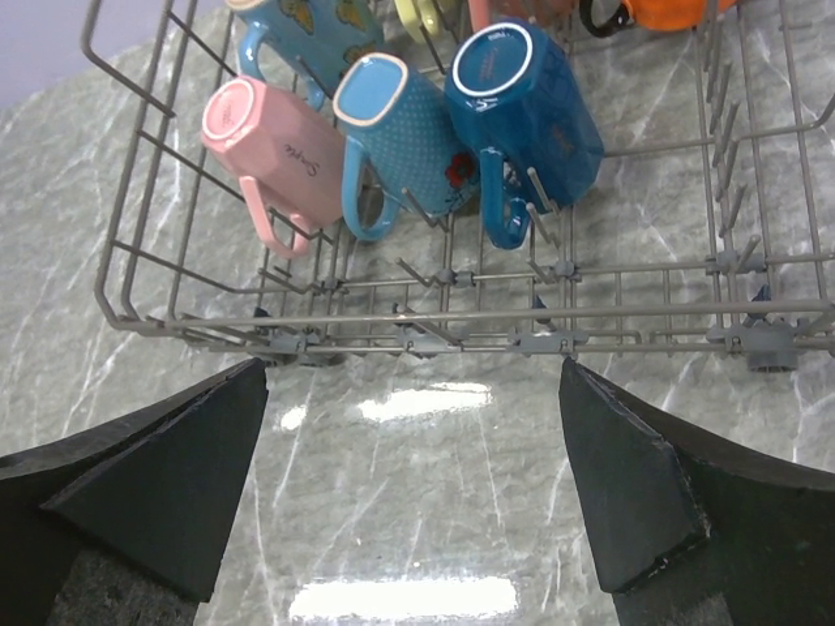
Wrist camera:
Q: For this image, determine the depth of the light blue cup near x=393, y=114. Report lengths in centimeters. A rough figure will do.
A: 31cm
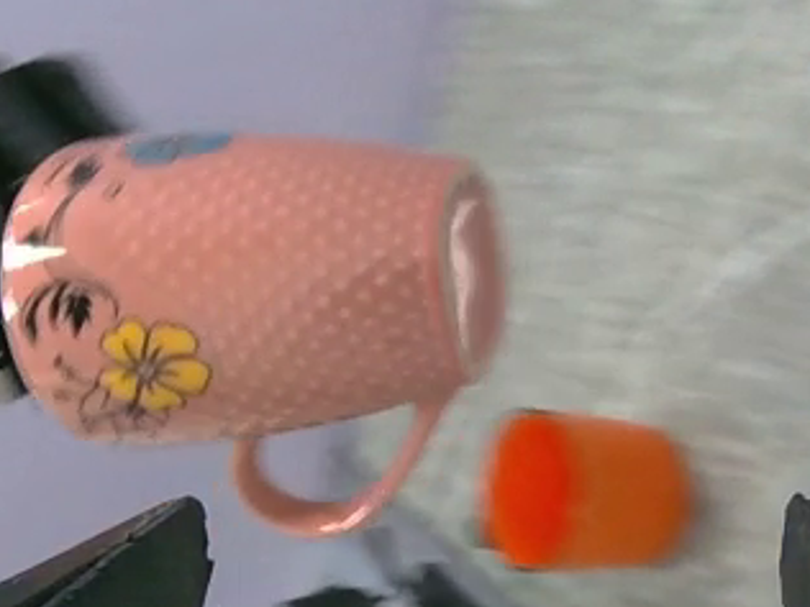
Q: For this image, determine the depth of the handle near x=303, y=516. Report lengths in centimeters. A rough figure will do.
A: 28cm
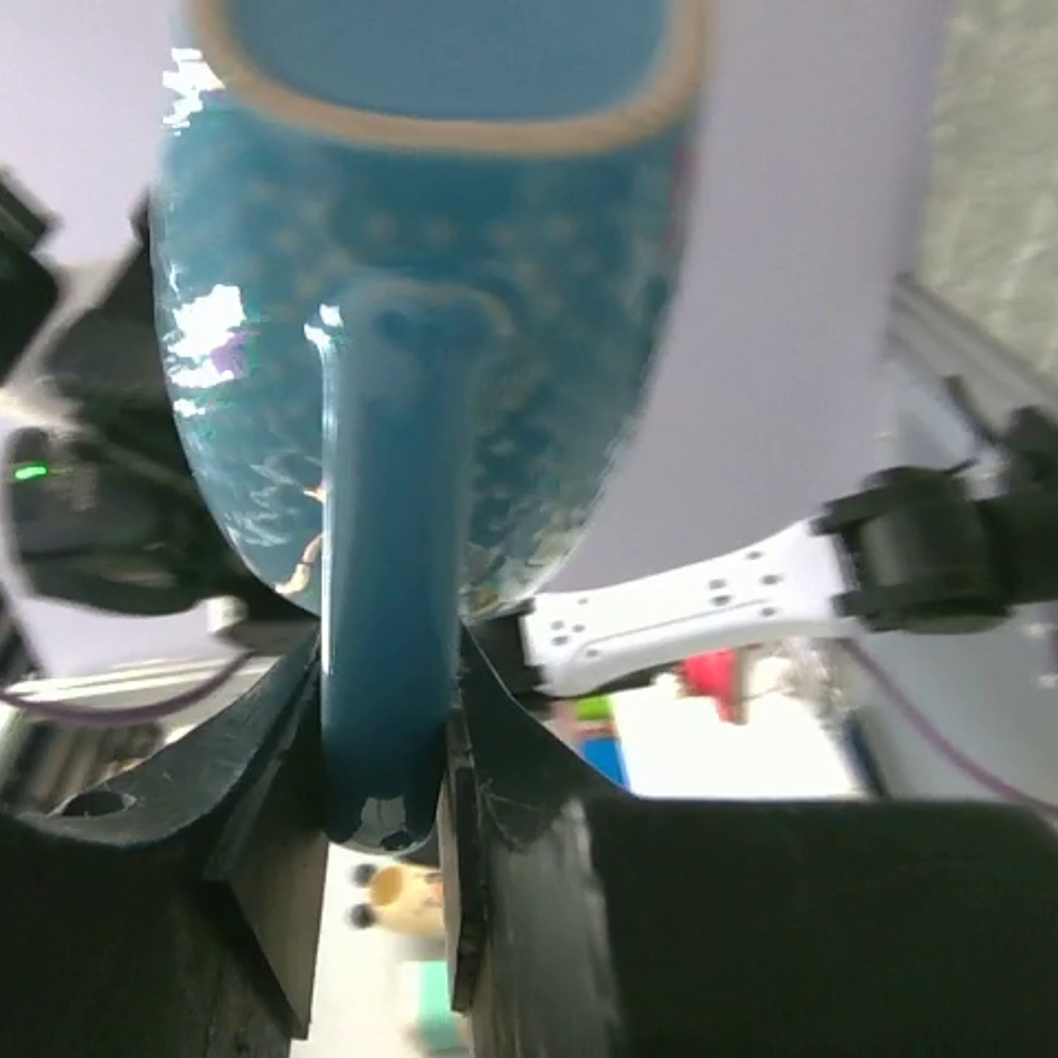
Q: For this image, determine the depth of the handle near x=404, y=362. Report lengths in centimeters. A rough figure will do.
A: 9cm
